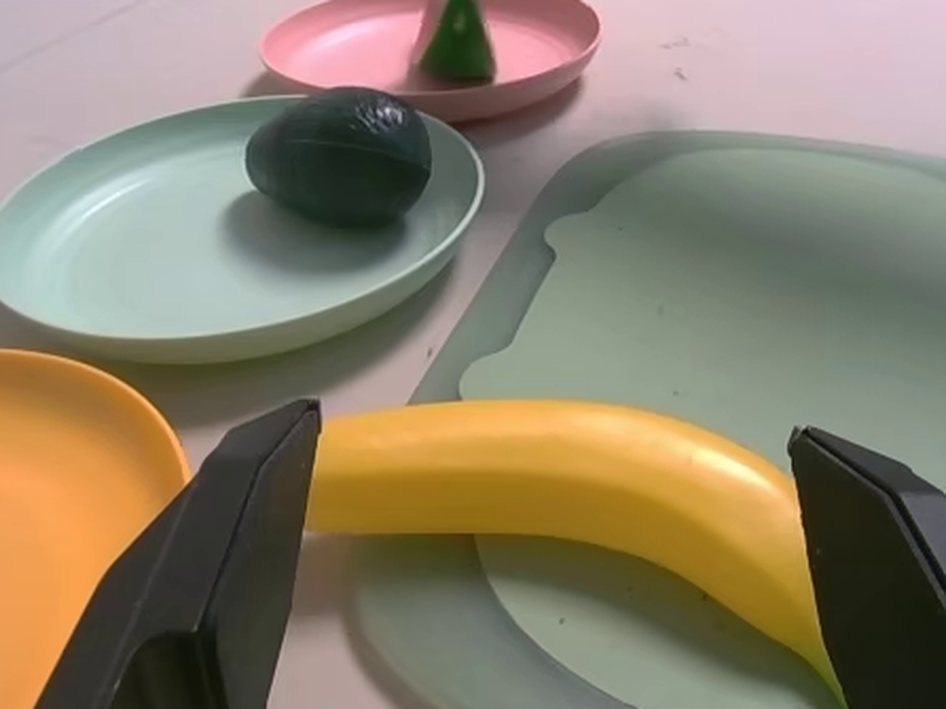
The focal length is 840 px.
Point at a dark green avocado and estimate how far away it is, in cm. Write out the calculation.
Position in the image: (343, 157)
Endpoints: (246, 156), (430, 156)
Apparent size = 430 − 246 = 184 px
Real size ≈ 7.3 cm
Depth = focal length × real size / apparent size = 840 × 7.3 / 184 = 33.3 cm
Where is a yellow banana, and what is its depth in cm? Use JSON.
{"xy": [659, 489], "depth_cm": 18.7}
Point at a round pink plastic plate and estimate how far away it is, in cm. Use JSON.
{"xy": [348, 41], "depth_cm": 50.6}
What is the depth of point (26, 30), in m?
0.589
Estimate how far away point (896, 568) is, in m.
0.093
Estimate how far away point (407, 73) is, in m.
0.466
